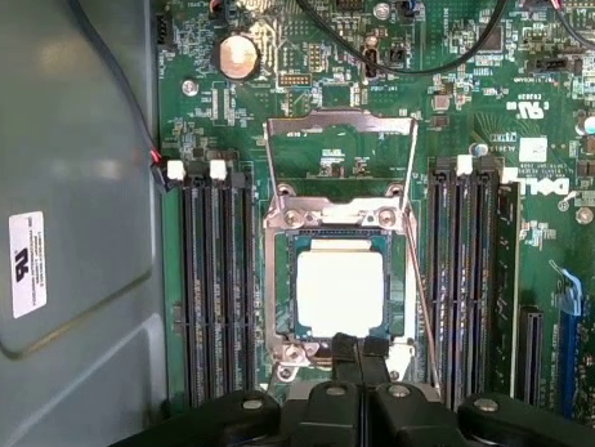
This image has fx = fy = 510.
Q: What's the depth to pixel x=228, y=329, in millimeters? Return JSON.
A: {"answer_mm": 265}
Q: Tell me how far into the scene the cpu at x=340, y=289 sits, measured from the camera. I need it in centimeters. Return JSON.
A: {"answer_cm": 25.0}
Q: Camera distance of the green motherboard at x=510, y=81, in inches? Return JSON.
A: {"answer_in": 9.4}
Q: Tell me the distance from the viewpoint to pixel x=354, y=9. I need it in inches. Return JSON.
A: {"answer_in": 9.4}
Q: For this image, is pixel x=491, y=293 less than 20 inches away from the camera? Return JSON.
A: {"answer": true}
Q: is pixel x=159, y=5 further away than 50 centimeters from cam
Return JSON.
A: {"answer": false}
